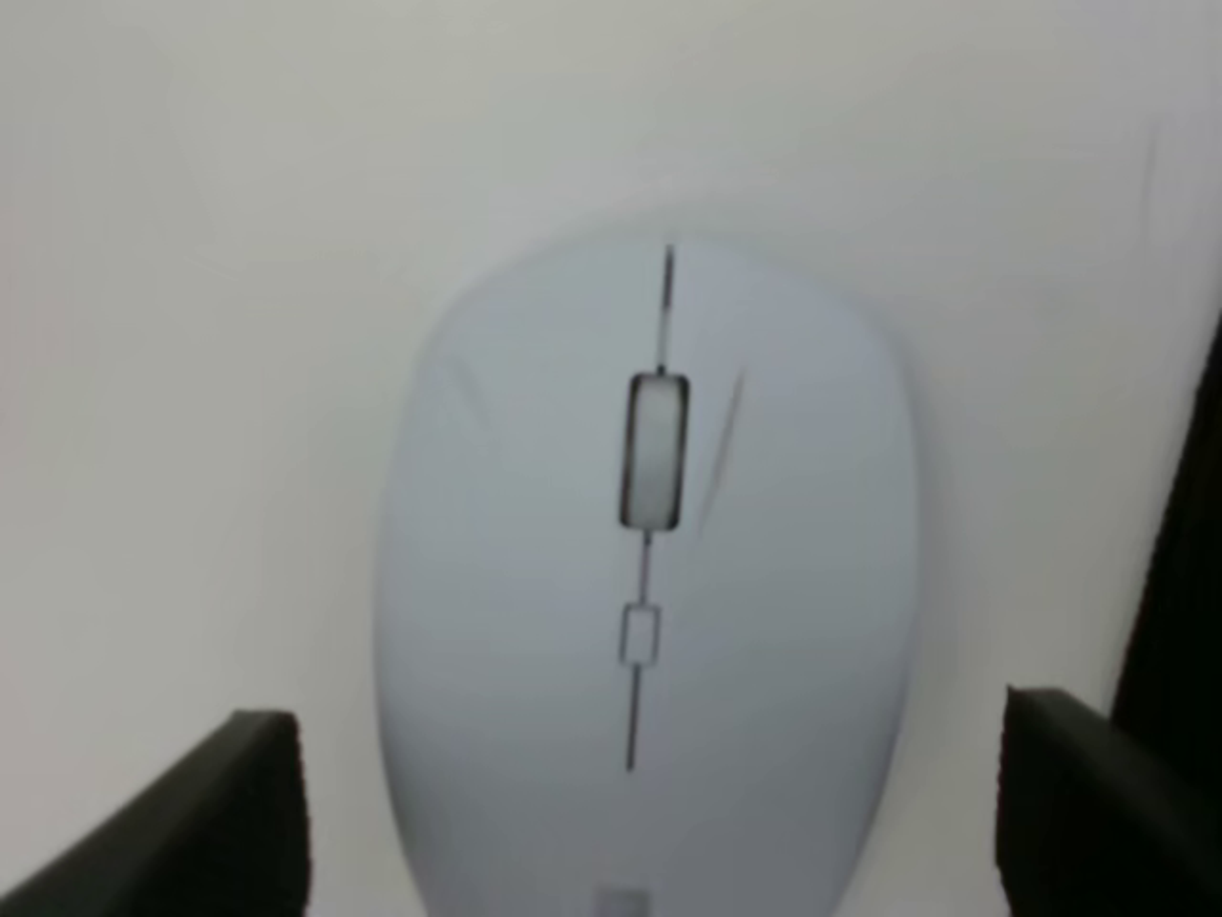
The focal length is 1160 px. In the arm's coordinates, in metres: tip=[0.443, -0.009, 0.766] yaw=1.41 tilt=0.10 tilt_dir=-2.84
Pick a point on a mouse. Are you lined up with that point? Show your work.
Mouse: at (646, 591)
Spot straight below the gripper: (638, 666)
Error right in the image ~ 0.001 m
Error up in the image ~ 0.008 m
Image right, in the arm's axes = (cos(yaw), sin(yaw)) = (cos(1.41), sin(1.41)) = (0.160, 0.987)
Image up, in the arm's axes = (-sin(yaw), cos(yaw)) = (-0.987, 0.160)
Move = error right * image right + error up * image up = 0.001 * (0.160, 0.987) + 0.008 * (-0.987, 0.160) = (-0.008, 0.002) m
Goal = tip + move = (0.443, -0.009) + (-0.008, 0.002) = (0.435, -0.007) m
Distance to move = sqrt((-0.008)**2 + 0.002**2) = 0.008 m
Lined up (within 0.02 m)? 0.008 < 0.02, so yes
